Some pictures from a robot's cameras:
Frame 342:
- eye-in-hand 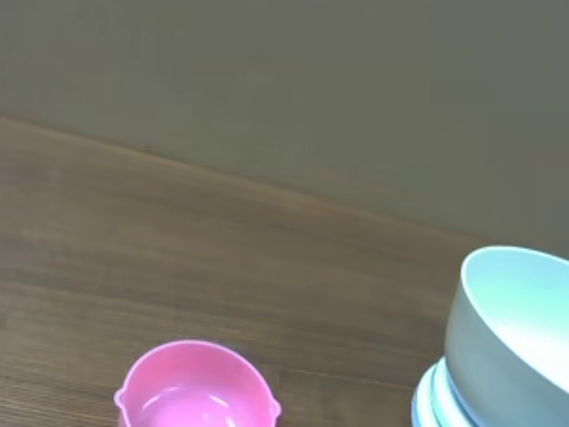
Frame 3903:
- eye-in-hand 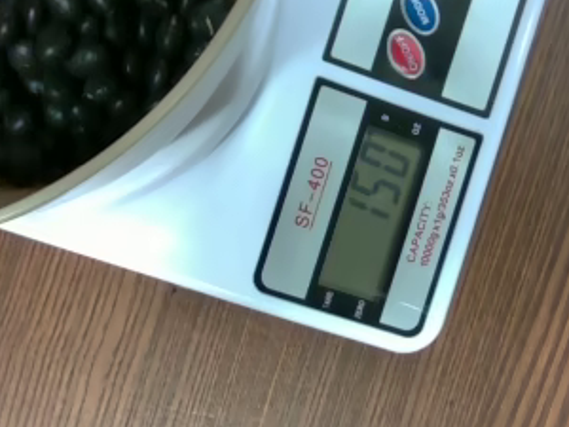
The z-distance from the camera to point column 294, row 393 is 206 mm.
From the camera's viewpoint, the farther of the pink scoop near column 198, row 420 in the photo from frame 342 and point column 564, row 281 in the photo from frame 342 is point column 564, row 281 in the photo from frame 342.
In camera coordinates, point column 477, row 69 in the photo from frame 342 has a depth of 593 mm.
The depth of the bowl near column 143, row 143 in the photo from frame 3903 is 115 mm.
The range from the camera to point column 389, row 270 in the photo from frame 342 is 539 mm.
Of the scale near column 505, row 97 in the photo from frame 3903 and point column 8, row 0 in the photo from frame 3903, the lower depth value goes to point column 8, row 0 in the photo from frame 3903.
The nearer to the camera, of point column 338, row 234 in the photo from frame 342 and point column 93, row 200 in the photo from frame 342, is point column 93, row 200 in the photo from frame 342.
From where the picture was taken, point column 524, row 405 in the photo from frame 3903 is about 201 mm away.
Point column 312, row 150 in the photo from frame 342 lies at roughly 624 mm from the camera.
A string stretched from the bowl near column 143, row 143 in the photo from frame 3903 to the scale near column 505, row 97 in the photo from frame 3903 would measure 126 mm.
